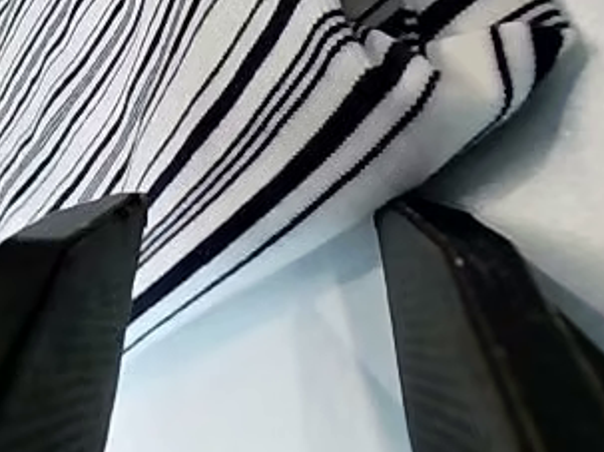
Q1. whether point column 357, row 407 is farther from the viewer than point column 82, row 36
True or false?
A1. False

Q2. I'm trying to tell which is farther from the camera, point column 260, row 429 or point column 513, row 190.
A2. point column 260, row 429

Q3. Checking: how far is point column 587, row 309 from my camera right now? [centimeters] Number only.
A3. 7.8

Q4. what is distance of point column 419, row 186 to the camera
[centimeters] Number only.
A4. 9.2

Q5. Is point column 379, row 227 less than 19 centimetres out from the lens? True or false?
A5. True

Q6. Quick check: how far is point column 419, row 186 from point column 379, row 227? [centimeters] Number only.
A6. 0.9

